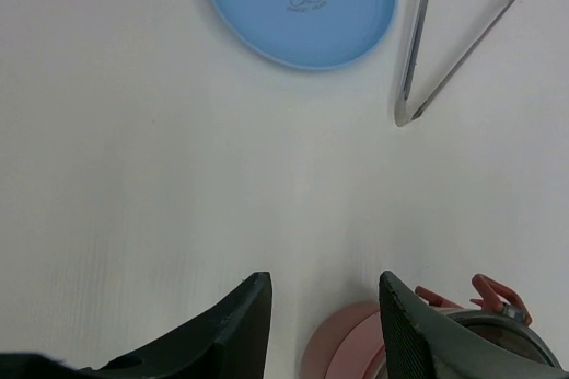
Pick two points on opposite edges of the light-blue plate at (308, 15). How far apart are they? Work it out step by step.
Real size ≈ 17.6 cm
Edge pixels: (222, 16), (392, 16)
Apparent size = 392 - 222 = 170 px
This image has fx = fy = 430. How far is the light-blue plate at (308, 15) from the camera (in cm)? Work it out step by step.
Depth = focal length * real size / apparent size = 430 * 17.6 / 170 = 44.5 cm
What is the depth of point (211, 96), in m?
0.406
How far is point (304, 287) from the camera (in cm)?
41.0
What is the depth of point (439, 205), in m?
0.459
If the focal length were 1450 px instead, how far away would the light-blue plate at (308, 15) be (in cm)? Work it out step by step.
Depth = focal length * real size / apparent size = 1450 * 17.6 / 170 = 150.1 cm
